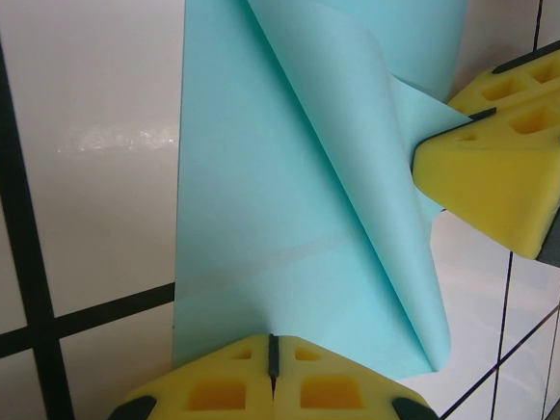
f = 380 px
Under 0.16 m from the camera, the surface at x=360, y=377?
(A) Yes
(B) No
(A) Yes

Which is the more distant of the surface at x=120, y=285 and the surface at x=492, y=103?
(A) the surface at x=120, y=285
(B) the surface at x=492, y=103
(B) the surface at x=492, y=103

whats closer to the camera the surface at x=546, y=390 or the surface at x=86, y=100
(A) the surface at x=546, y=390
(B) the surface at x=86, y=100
(B) the surface at x=86, y=100

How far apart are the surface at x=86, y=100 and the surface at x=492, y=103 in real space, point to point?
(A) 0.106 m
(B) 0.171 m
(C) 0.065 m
(A) 0.106 m

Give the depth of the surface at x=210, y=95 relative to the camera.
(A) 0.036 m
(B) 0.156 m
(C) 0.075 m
(C) 0.075 m

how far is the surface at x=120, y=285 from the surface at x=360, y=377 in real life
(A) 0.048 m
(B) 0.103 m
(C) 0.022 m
(A) 0.048 m

